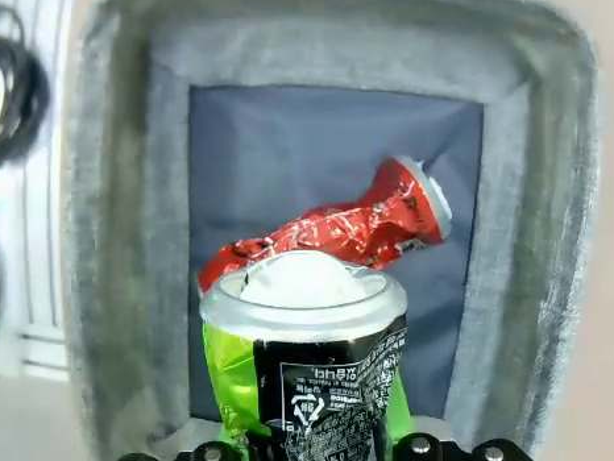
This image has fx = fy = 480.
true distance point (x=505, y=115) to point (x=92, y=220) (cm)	21.4
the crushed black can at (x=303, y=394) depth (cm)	11.3
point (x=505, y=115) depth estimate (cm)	24.0
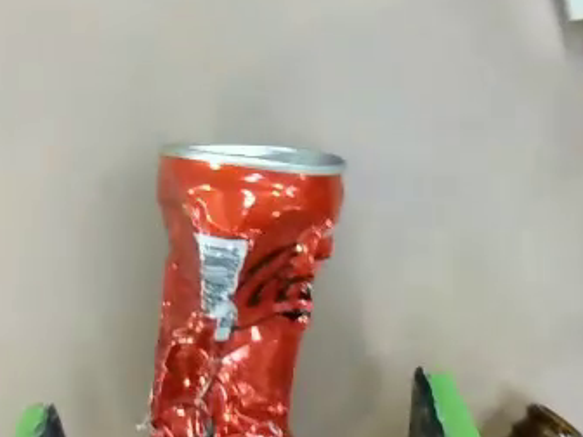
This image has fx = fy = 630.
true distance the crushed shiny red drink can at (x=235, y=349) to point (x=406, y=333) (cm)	7.4
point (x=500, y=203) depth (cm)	20.7
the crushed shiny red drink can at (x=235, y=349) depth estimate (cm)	16.0
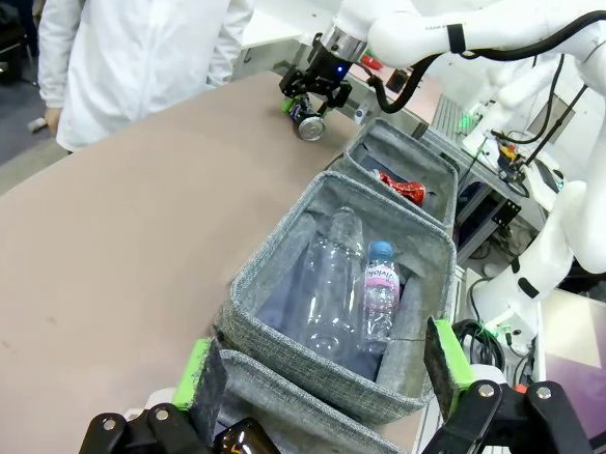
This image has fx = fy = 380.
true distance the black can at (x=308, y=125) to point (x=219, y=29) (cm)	31.1
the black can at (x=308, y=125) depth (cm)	74.5
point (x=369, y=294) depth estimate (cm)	47.0
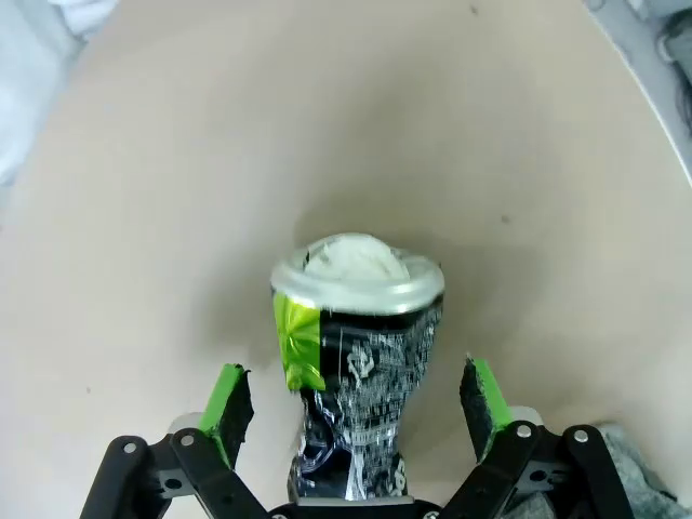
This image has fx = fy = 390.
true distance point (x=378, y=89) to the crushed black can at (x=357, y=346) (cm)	9.5
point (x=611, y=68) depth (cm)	12.8
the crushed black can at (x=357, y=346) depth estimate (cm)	10.8
